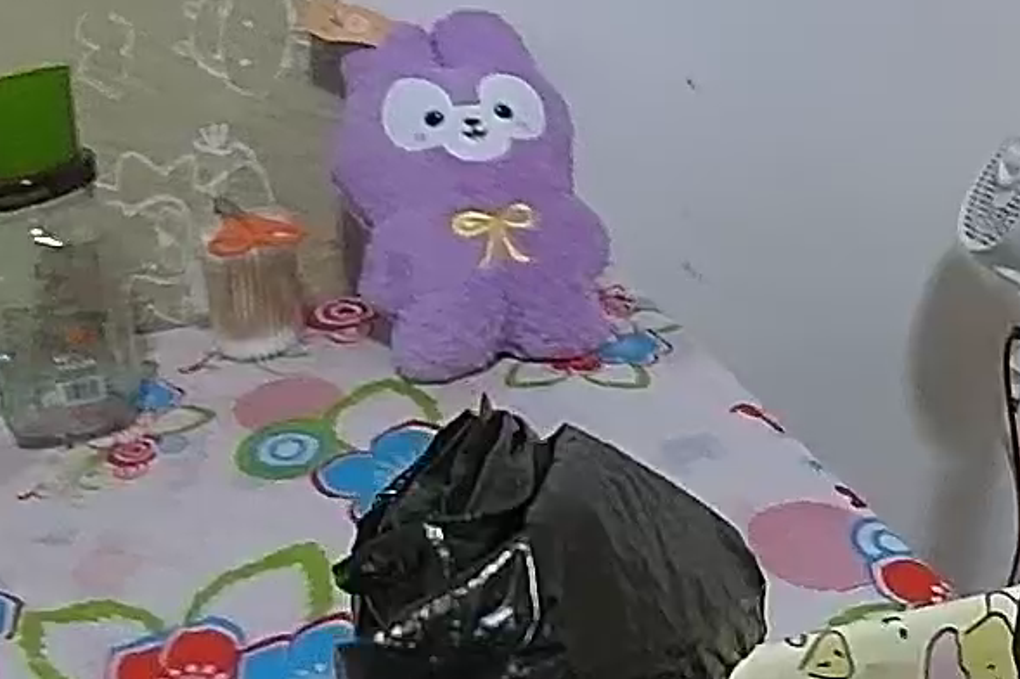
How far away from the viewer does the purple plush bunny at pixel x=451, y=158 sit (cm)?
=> Roughly 54.6 cm from the viewpoint.
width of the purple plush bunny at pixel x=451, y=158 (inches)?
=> Probably around 4.6 in.
